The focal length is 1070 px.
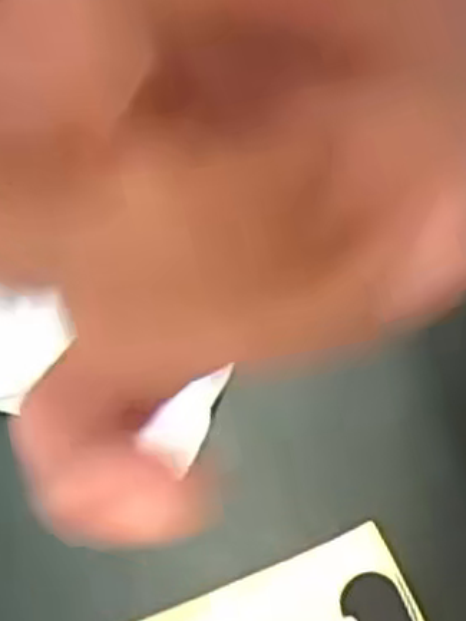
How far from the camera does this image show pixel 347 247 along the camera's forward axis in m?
0.118

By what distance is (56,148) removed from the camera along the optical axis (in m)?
0.110

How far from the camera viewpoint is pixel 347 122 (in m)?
0.112

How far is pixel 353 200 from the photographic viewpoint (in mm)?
116

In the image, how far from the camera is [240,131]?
11.2cm

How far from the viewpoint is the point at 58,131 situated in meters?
0.109
